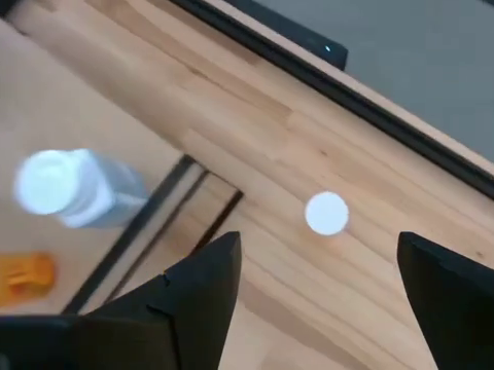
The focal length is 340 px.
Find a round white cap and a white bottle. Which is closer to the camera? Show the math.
Round white cap: at (327, 210), depth ≈ 35.1 cm
White bottle: at (75, 185), depth ≈ 19.7 cm
Compare the depths: 19.7 < 35.1
Closer to the camera: white bottle
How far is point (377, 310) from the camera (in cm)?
39.4
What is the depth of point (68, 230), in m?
0.277
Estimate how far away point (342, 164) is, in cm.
42.3
